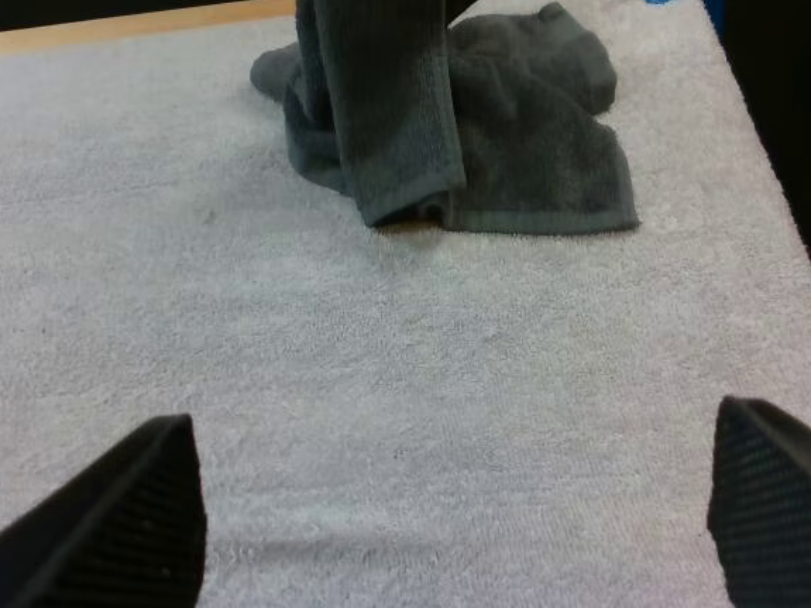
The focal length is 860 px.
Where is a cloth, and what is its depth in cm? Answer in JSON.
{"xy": [460, 129], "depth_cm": 48.8}
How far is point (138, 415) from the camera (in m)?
0.416
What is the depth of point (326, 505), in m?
0.366
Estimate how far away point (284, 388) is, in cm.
41.4
